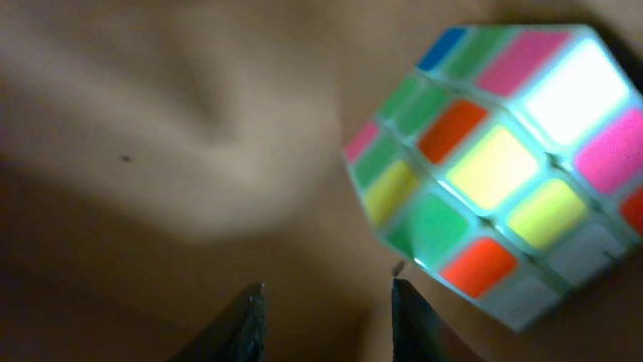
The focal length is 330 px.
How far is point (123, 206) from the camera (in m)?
0.129
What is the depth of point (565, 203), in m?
0.073
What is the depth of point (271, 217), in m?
0.135
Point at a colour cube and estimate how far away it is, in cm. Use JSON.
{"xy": [494, 156], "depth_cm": 7.0}
